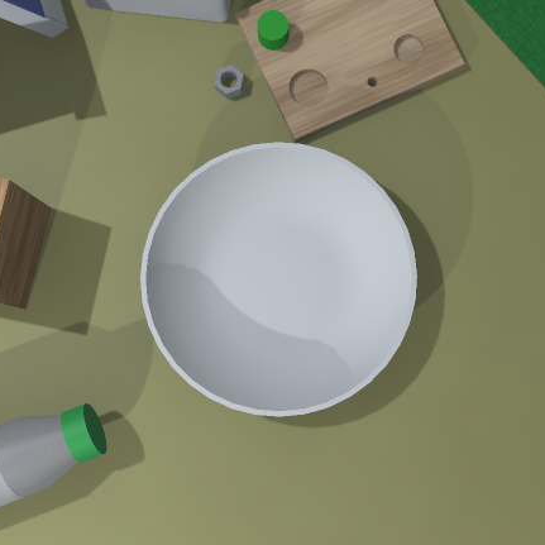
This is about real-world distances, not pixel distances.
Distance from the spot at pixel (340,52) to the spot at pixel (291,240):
11.8 centimeters
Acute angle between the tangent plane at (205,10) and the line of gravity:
0°
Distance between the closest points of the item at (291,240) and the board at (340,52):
2.0 centimeters
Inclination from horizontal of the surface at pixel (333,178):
45°
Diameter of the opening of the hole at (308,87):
2.3 centimeters
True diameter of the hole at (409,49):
1.9 centimeters
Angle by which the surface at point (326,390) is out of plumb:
41°
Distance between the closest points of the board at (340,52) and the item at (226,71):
1.2 centimeters
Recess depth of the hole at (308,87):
0.4 centimeters
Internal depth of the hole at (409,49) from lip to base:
0.4 centimeters
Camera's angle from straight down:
8°
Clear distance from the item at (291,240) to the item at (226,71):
4.6 centimeters
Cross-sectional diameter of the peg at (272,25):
1.9 centimeters
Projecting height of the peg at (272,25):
1.3 centimeters
